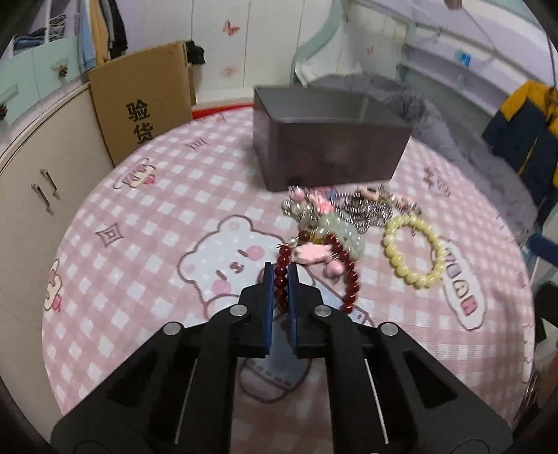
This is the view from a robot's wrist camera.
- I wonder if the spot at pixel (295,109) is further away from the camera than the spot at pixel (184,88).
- no
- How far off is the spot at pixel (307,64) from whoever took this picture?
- 1385 mm
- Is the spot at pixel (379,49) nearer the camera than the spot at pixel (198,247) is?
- no
